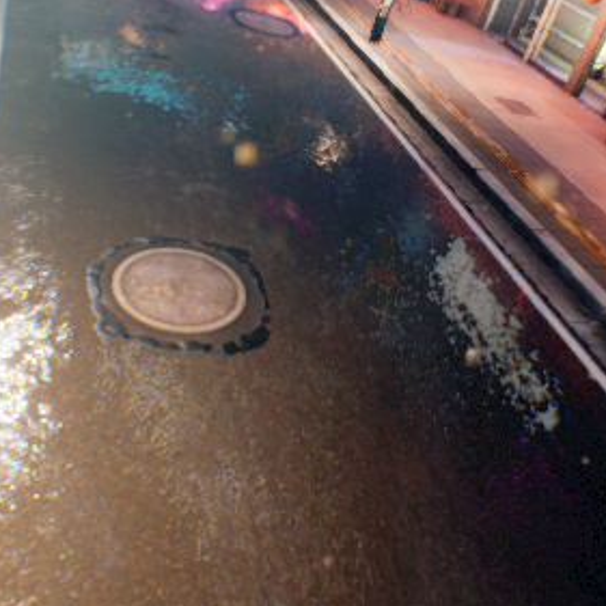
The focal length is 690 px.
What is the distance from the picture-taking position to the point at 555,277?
24.6ft

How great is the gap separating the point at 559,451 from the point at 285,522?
2315 mm

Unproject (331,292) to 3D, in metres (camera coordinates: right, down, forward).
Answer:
(0.27, -0.13, 6.25)

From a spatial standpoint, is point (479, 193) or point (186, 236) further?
point (479, 193)

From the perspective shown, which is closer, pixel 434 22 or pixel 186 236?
pixel 186 236

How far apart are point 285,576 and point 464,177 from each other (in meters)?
6.17

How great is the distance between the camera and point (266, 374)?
17.3ft

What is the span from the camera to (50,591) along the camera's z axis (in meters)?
3.81

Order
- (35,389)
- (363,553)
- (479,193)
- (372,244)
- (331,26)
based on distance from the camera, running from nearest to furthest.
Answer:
(363,553), (35,389), (372,244), (479,193), (331,26)

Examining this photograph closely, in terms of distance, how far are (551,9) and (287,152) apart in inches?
357

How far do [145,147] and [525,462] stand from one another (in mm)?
4826

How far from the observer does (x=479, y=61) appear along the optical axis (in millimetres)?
13427

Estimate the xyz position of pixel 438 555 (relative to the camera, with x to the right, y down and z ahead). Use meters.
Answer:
(0.85, 1.48, 4.50)

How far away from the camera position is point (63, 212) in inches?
241

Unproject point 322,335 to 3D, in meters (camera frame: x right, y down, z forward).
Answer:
(0.18, 0.22, 5.77)

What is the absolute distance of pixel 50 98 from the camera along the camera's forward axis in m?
7.64

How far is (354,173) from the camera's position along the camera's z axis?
27.0ft

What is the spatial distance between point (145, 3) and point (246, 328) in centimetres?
784

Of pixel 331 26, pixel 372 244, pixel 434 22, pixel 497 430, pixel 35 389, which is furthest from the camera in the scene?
pixel 434 22

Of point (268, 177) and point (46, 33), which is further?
point (46, 33)

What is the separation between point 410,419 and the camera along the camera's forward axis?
531 centimetres

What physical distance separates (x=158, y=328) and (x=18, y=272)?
113cm

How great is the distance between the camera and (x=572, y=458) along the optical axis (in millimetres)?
5430
